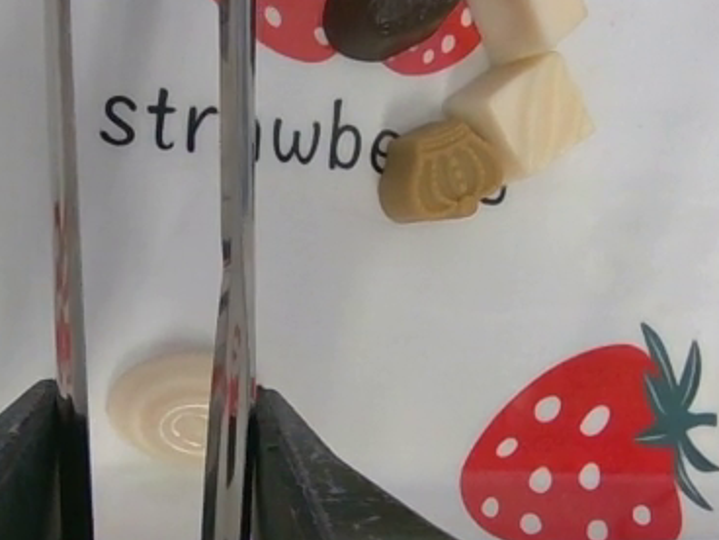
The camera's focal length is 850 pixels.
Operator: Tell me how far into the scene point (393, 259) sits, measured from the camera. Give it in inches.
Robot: 8.7 inches.
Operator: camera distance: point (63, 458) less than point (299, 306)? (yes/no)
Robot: Yes.
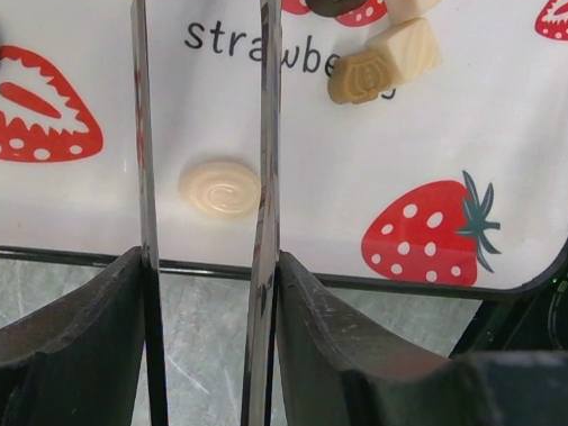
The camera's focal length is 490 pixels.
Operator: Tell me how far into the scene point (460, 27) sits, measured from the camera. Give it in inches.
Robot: 10.0 inches.
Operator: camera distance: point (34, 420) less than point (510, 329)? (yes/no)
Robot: Yes.
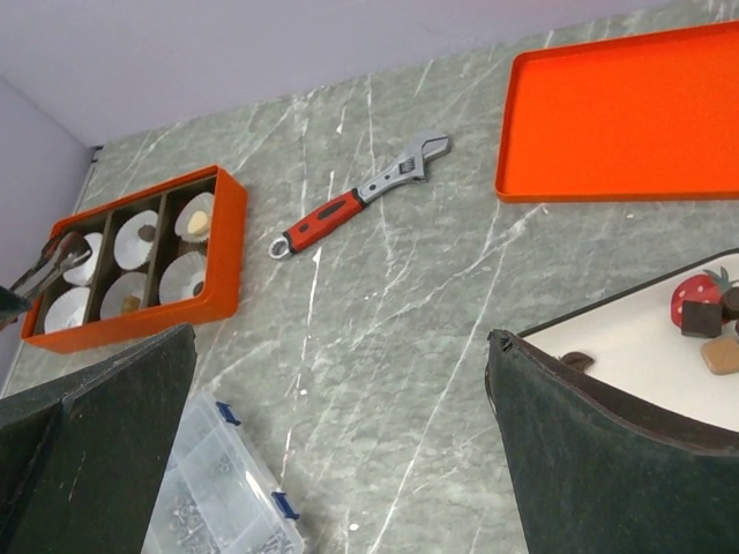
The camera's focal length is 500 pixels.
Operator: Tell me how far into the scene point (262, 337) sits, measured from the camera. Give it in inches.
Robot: 23.0 inches.
